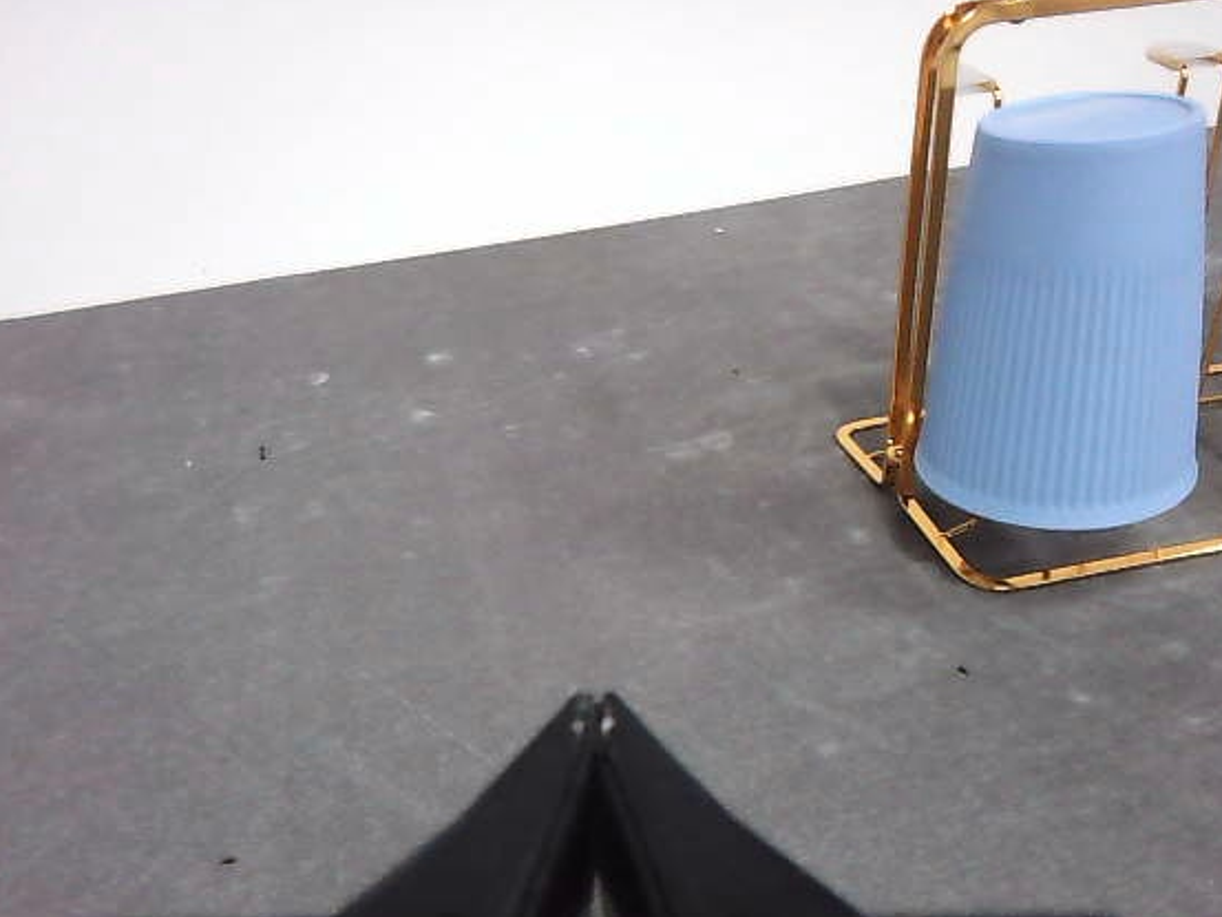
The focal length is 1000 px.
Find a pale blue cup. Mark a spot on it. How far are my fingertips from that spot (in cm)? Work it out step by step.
Where the fingertips would meet: at (592, 728), depth ≈ 13.3 cm
Pale blue cup: at (1066, 356), depth ≈ 27.4 cm
Forward = object depth − fingertip depth = 27.4 − 13.3 = 14.1 cm
Right of the fingertips ≈ 12.9 cm
Down from the fingertips ≈ -7.3 cm
Total distance = √(forward² + right² + down²) = √(14.1² + 12.9² + (-7.3)²) = 20.5 cm
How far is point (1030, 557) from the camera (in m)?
0.35
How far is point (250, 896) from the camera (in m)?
0.26
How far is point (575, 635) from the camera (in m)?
0.34
